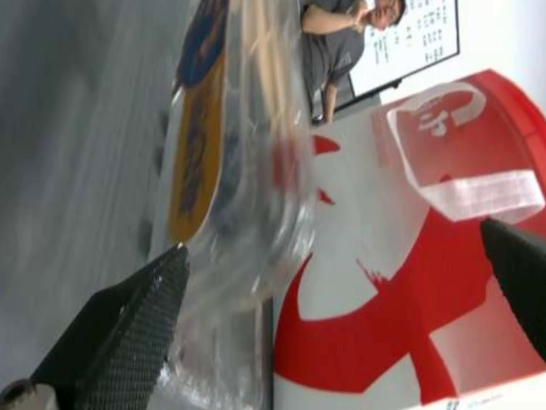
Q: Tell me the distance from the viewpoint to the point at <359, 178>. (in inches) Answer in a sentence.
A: Seen from the camera, the point at <359, 178> lies at a depth of 14.6 inches.
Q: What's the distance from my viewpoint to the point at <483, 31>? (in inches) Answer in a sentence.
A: The depth of the point at <483, 31> is 105.6 inches.
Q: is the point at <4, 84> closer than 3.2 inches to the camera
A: nope
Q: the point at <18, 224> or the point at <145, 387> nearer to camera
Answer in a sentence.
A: The point at <18, 224> and the point at <145, 387> differ in depth, and the closer of them is the point at <145, 387>.
